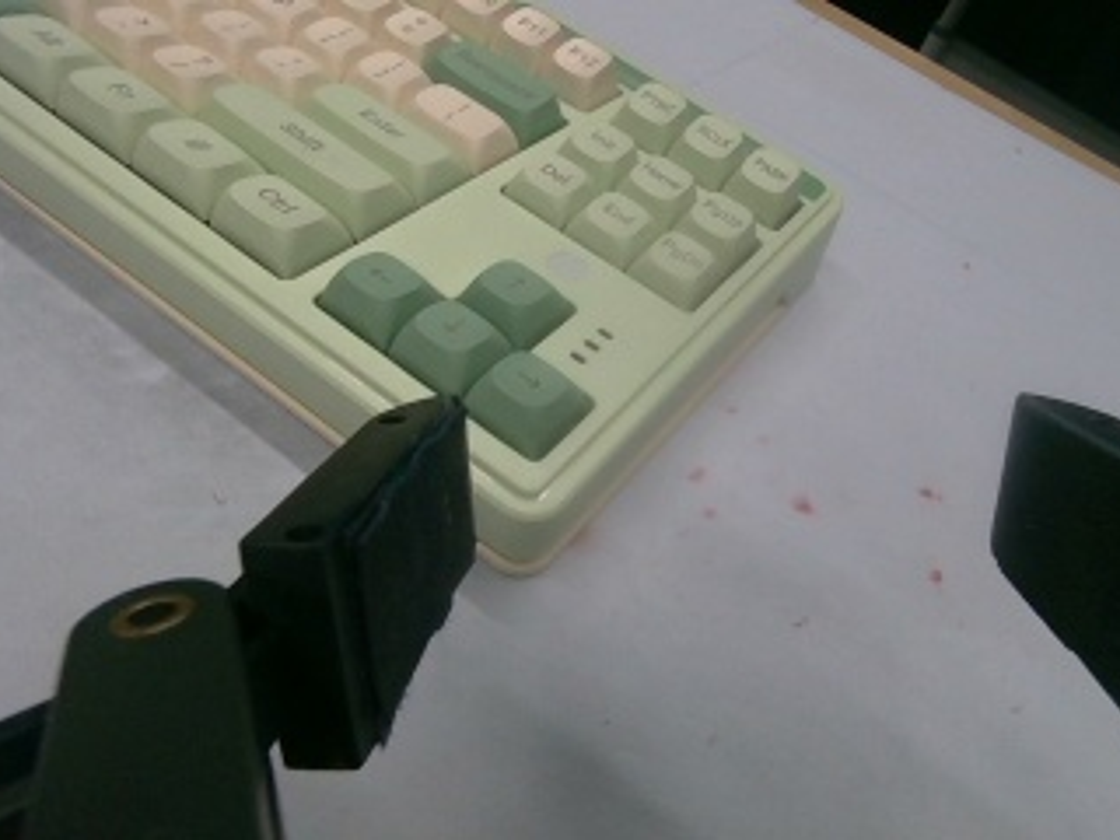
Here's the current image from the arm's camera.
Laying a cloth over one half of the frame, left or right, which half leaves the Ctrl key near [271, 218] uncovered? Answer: right
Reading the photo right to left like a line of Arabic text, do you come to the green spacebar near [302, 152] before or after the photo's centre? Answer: after
